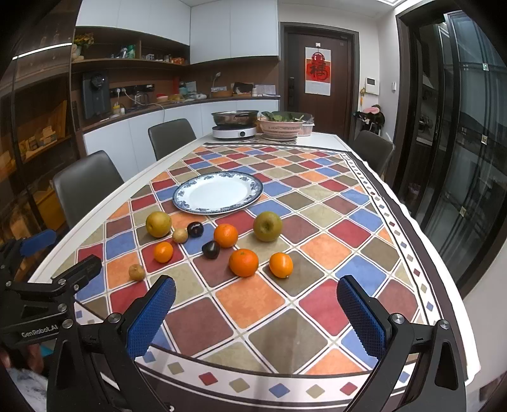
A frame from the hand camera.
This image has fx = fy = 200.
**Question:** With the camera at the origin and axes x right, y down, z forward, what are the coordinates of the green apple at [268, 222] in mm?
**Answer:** (19, 6, 307)

